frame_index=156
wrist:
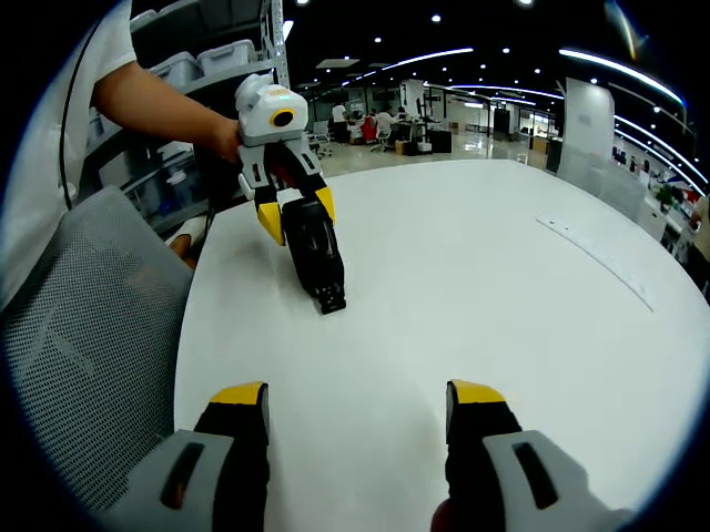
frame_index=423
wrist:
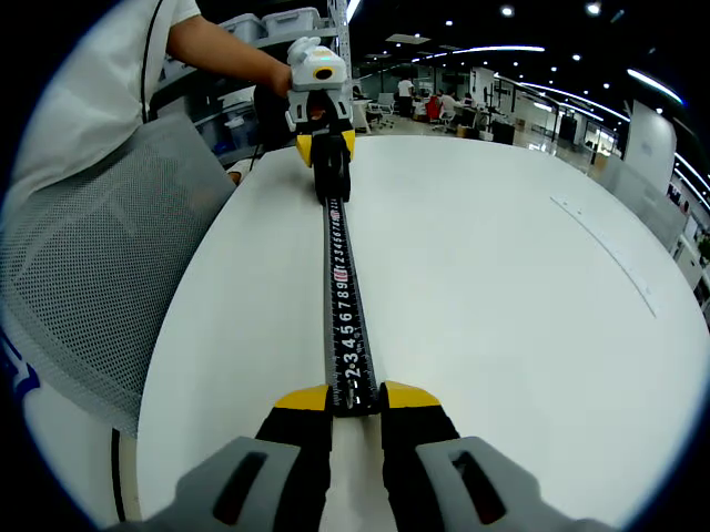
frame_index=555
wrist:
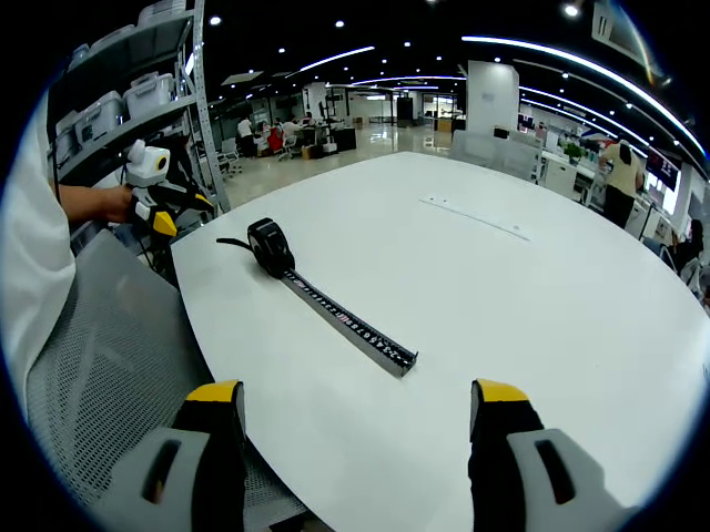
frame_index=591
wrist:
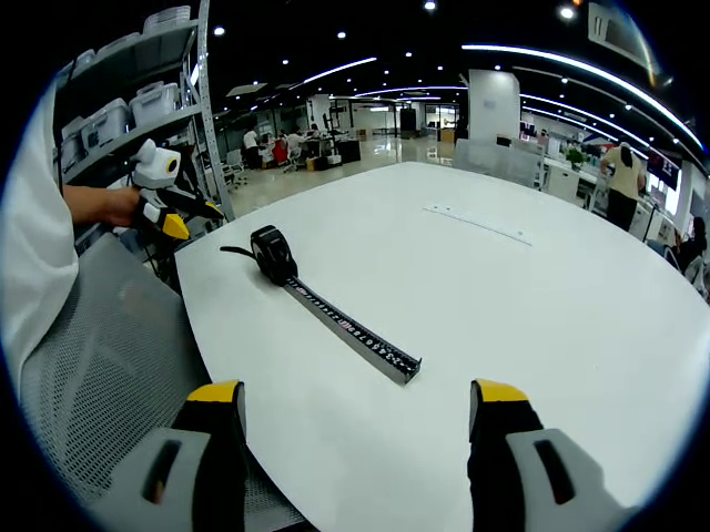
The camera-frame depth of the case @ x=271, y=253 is 34.0 centimeters.
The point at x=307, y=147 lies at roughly 433.8 centimeters from the camera.
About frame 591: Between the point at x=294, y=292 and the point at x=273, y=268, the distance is 5.2 centimeters.
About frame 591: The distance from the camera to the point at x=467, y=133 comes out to 475.8 centimeters.
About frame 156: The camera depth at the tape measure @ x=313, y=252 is 21.1 centimeters.
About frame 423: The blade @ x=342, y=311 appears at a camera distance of 15.4 centimeters.
